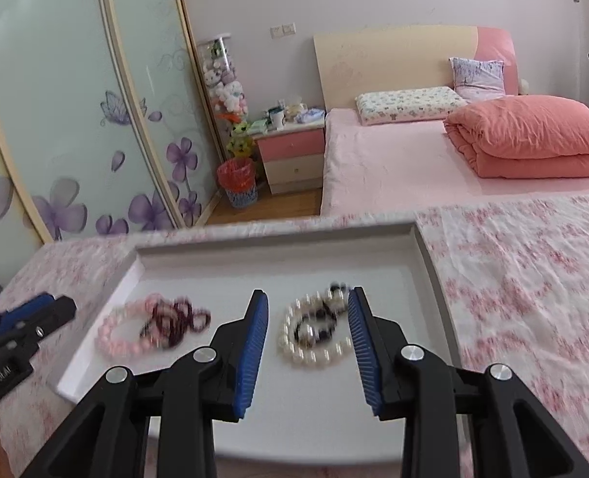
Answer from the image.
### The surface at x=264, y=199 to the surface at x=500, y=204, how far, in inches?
Around 72.7 inches, point to point.

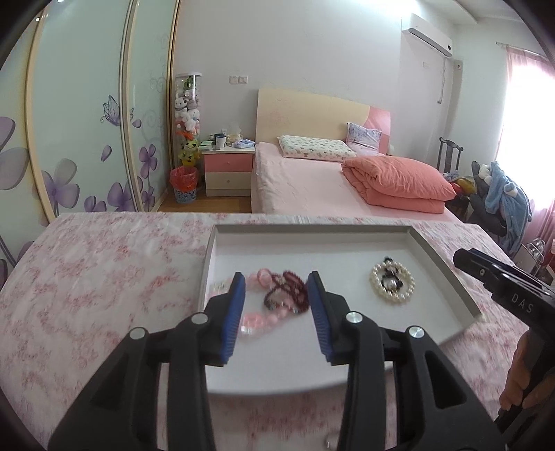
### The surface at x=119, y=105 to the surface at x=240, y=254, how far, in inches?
Around 54.0 inches, point to point.

